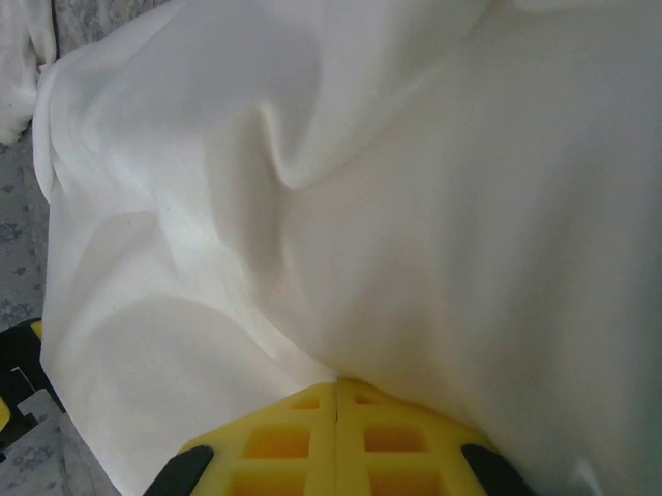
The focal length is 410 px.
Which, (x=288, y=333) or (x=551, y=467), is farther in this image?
(x=288, y=333)

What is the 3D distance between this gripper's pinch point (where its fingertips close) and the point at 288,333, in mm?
20

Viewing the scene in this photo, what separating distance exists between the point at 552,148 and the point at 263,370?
0.09m

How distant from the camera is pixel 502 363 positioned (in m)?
0.07

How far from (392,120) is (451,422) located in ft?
0.19

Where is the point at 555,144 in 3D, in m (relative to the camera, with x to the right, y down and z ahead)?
(0.037, -0.017, 0.066)

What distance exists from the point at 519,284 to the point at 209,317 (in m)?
0.09

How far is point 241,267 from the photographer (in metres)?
0.10

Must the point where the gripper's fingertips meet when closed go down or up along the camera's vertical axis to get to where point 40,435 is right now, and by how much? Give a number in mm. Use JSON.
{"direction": "down", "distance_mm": 247}

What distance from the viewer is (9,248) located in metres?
0.55

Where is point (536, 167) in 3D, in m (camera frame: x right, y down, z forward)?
(0.034, -0.014, 0.067)

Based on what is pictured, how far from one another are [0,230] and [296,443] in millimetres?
652

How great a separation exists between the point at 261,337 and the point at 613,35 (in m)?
0.10

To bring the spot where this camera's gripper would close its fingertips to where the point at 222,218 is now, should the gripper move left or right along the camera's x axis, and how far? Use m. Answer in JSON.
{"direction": "left", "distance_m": 0.029}

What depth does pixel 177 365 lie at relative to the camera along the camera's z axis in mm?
136

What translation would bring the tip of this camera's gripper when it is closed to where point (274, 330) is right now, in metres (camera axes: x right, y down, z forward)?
(-0.016, -0.014, 0.011)

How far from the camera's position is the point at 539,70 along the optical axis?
68 mm

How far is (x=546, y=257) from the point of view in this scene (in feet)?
0.22

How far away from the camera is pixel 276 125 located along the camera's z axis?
95 millimetres

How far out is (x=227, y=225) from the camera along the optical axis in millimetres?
103

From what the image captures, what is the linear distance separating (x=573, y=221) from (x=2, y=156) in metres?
0.68

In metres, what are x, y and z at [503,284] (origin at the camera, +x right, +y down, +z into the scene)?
(0.030, 0.006, 0.070)

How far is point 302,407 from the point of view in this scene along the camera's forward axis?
79 millimetres

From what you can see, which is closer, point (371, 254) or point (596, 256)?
point (596, 256)

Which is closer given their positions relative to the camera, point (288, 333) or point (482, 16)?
point (482, 16)
